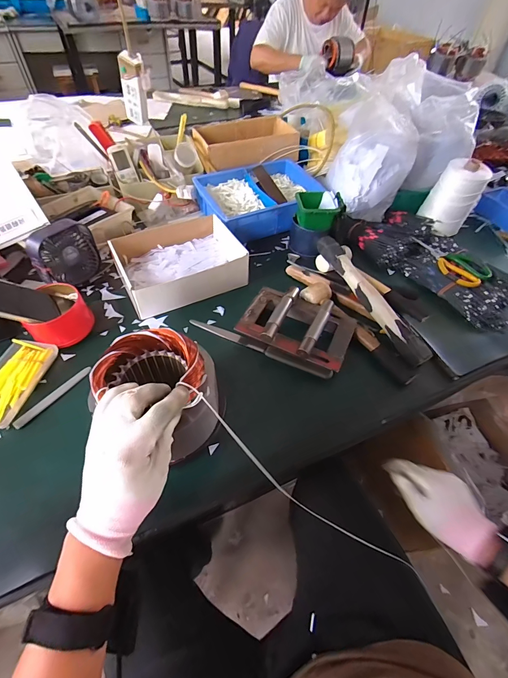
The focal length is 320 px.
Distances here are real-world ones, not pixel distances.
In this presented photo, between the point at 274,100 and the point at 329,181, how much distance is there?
100.8cm

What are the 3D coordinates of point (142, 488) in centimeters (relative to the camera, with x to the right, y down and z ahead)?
(-10.4, 13.9, 29.5)

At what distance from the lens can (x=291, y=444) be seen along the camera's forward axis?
22.26 inches

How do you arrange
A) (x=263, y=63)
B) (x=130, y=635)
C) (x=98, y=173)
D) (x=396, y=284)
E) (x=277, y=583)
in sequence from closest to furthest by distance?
1. (x=130, y=635)
2. (x=396, y=284)
3. (x=98, y=173)
4. (x=277, y=583)
5. (x=263, y=63)

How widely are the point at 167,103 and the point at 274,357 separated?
145.2 cm

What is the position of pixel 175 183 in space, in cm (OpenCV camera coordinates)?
(-20.9, -41.2, 85.3)

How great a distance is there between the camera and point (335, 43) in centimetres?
169.7

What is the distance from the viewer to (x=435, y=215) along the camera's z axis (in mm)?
824

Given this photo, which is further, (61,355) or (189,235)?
(189,235)

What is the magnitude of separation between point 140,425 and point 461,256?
779mm

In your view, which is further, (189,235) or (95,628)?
(189,235)

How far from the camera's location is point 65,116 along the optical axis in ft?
3.091

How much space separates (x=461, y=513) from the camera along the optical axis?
1.411ft

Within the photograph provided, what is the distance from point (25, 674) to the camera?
0.789ft

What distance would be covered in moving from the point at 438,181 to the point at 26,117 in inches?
44.50

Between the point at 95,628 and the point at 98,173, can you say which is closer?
the point at 95,628

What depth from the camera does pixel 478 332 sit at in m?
0.661

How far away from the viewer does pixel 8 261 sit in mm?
718

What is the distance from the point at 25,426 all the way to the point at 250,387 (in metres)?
0.356

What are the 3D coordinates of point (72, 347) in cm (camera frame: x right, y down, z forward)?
(-32.8, 1.6, 57.6)

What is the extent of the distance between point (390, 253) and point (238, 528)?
985 mm

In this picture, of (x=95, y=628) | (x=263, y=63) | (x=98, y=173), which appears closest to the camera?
(x=95, y=628)

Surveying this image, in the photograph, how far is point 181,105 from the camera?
1427 millimetres
